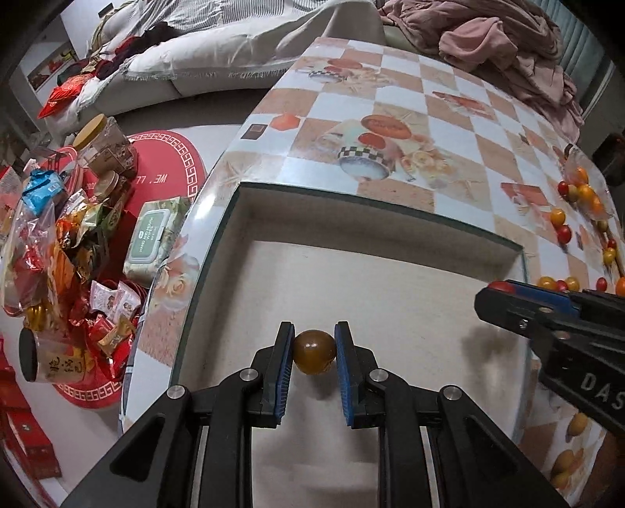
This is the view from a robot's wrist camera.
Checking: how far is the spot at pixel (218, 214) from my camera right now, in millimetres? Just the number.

176

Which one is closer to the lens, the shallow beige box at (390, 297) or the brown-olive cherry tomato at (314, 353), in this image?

brown-olive cherry tomato

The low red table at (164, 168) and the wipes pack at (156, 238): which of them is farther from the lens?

low red table

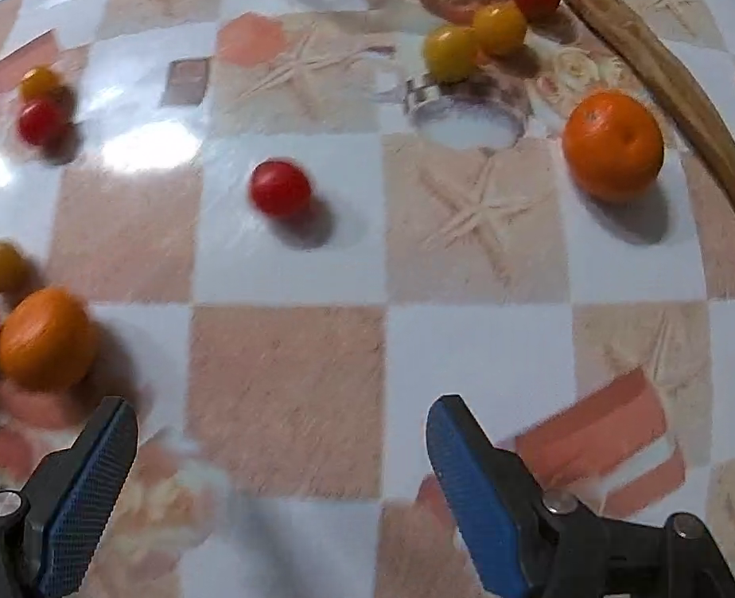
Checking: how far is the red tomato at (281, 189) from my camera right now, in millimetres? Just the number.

151

